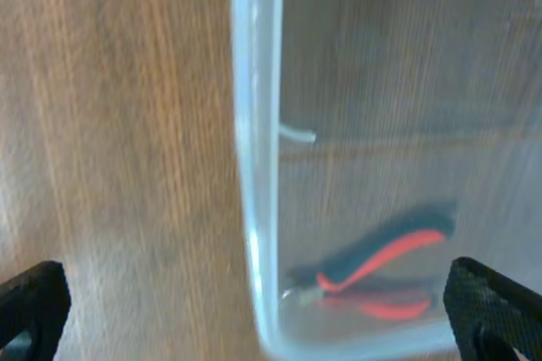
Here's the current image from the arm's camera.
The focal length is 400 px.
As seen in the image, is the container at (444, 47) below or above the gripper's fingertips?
The container at (444, 47) appears above the gripper's fingertips in the image.
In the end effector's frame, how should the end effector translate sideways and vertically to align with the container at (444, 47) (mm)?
Shift 85 millimetres right and 30 millimetres up.
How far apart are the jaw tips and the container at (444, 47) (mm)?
145 millimetres away.
